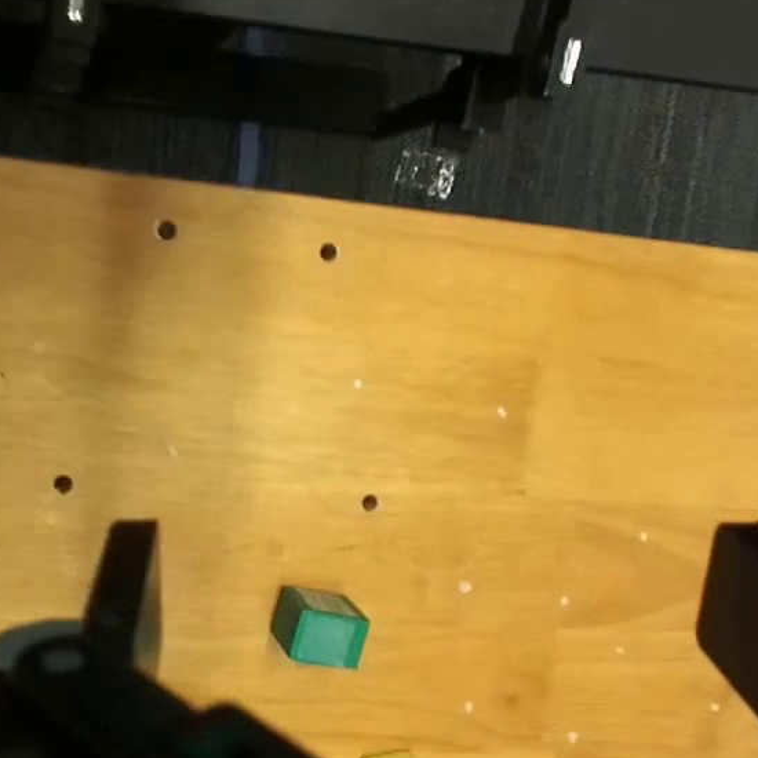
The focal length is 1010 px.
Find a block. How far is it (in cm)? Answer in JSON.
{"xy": [319, 620], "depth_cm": 51.9}
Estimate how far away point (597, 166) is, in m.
1.361
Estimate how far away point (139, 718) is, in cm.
9.9
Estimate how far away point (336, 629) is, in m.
0.521
